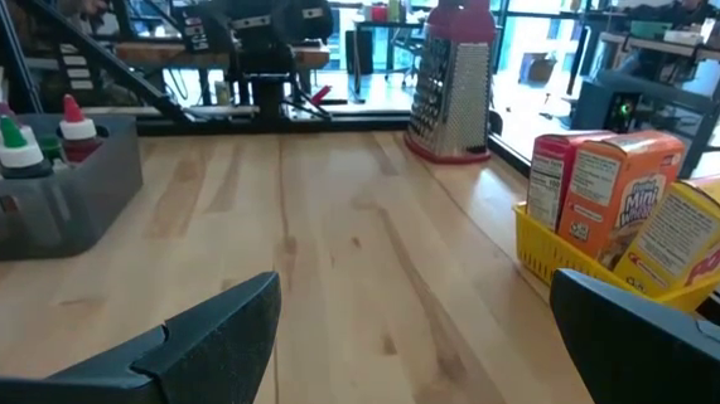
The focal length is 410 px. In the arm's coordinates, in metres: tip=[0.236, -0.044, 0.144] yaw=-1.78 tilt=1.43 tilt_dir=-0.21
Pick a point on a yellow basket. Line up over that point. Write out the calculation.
Yellow basket: at (547, 254)
Spot straight below the gripper: below the image
Error right in the image ≈ 0.133 m
Error up in the image ≈ 0.219 m
Image right, in the arm's axes = (cos(yaw), sin(yaw)) = (cos(-1.78), sin(-1.78)) = (-0.208, -0.978)
Image up, in the arm's axes = (-sin(yaw), cos(yaw)) = (0.978, -0.208)
Move = error right × image right + error up × image up = 0.133 × (-0.208, -0.978) + 0.219 × (0.978, -0.208) = (0.187, -0.176) m
Goal = tip + move = (0.236, -0.044) + (0.187, -0.176) = (0.423, -0.220) m
Distance to move = √(0.187² + (-0.176)²) = 0.257 m
Lined up before the move (within 0.02 m)? 0.257 ≥ 0.02, so no
